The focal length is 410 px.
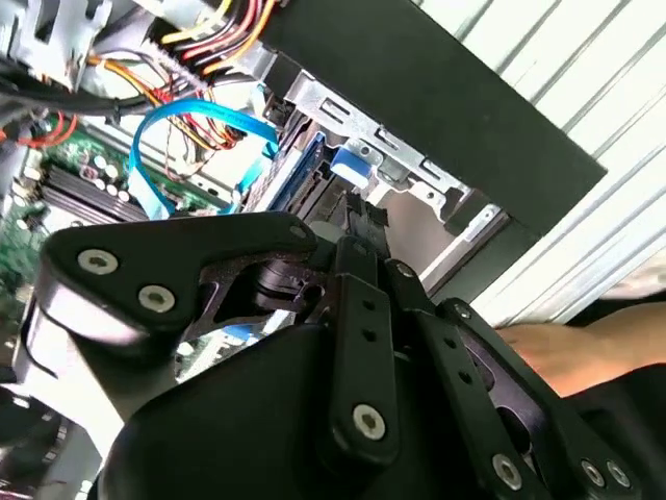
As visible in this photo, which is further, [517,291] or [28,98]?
[517,291]

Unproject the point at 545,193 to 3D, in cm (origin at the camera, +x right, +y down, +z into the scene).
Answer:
(8.6, -2.2, 16.4)

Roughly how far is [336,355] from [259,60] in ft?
0.355

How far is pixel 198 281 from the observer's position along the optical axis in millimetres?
79

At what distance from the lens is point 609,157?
34.3cm

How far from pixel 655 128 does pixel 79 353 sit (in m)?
0.418

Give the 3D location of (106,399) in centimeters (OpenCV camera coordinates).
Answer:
(-3.5, 2.3, 6.3)

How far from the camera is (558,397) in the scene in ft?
0.325

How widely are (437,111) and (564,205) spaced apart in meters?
0.069

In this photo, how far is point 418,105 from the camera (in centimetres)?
14.4

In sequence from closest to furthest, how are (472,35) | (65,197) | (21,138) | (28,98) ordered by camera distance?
(28,98)
(21,138)
(472,35)
(65,197)

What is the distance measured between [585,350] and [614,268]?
0.088 m

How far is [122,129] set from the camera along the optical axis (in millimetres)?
308

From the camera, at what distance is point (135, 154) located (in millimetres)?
145

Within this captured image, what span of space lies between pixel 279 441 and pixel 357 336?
0.026 m

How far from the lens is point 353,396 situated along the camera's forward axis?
0.067 meters

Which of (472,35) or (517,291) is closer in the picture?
(472,35)

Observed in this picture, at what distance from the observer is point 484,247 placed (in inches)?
6.99

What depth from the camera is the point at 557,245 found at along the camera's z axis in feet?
1.274

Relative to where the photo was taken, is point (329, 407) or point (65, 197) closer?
point (329, 407)

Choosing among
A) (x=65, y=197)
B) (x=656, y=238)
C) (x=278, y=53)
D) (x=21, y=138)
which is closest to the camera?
(x=278, y=53)

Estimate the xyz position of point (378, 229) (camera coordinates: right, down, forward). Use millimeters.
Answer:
(17, -7, 150)

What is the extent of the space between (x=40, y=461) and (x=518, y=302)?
452 millimetres
